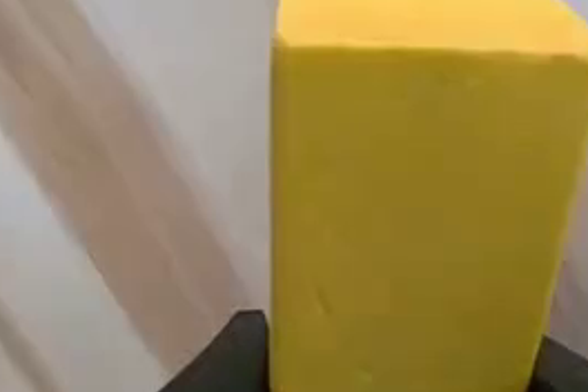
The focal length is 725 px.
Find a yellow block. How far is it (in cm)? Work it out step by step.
Position in the image: (424, 228)
Edges: (272, 235), (561, 240)
Apparent size = √((561 − 272)² + (240 − 235)²) = 289 px
Real size ≈ 2.9 cm
Distance from the camera = focal length × real size ÷ apparent size = 725 × 2.9 ÷ 289 = 7.3 cm
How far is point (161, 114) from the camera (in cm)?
18.1
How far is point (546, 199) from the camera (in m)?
0.070
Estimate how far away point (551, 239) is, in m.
0.072
